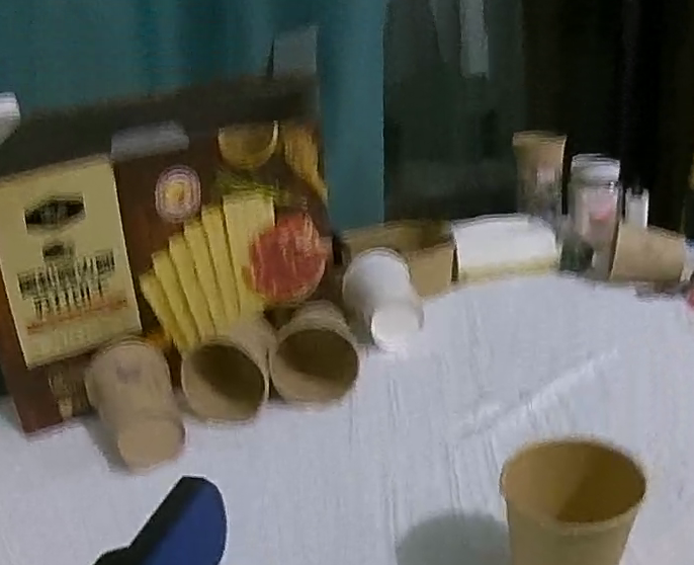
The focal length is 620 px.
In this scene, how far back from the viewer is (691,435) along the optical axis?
0.401 meters

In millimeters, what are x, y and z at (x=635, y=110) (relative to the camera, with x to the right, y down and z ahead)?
(609, -380, 1203)

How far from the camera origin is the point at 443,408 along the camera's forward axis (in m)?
0.491

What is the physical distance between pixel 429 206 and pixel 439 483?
1248mm

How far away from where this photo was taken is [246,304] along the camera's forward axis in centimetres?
58.3

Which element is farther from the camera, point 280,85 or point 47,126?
point 280,85

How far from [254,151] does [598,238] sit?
471 millimetres

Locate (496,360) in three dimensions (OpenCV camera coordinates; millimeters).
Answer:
(135, 71, 552)

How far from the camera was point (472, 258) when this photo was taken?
0.707 metres

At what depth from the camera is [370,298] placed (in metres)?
0.598

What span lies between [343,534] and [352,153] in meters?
0.459

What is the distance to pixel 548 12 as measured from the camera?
1301mm

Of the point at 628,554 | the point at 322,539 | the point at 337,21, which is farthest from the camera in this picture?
the point at 337,21

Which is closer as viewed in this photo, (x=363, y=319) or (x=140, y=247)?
(x=140, y=247)

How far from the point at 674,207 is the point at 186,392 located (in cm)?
102.0

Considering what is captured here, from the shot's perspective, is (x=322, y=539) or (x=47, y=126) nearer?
(x=322, y=539)

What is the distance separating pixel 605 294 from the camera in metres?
0.660

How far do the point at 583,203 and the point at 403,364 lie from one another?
38.1 centimetres

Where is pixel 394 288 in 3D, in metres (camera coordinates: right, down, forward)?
(0.045, 0.005, 0.601)

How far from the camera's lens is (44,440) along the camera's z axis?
49.1cm

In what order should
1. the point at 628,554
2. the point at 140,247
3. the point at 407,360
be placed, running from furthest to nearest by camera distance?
1. the point at 407,360
2. the point at 140,247
3. the point at 628,554

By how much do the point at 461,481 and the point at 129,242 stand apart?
331mm

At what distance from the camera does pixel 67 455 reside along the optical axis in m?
0.471
